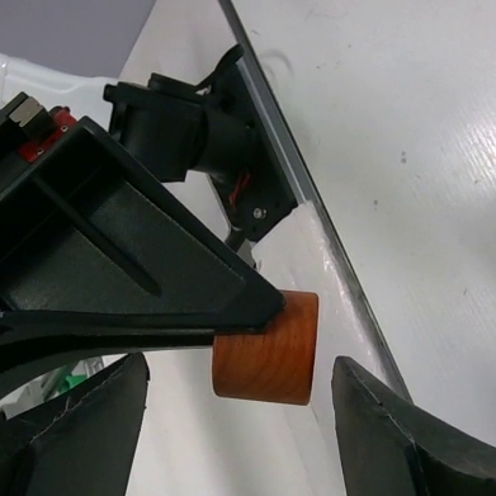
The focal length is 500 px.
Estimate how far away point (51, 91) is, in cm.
40.8
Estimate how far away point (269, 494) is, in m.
0.526
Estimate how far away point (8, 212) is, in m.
0.143
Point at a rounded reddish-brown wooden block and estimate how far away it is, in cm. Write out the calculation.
Position in the image: (267, 367)
Endpoints: (215, 340), (315, 349)
Size in the image = sqrt((315 - 215)^2 + (349 - 340)^2) = 100 px
Real size ≈ 2.9 cm
Distance from the camera = focal length * real size / size in the image = 500 * 2.9 / 100 = 14.5 cm
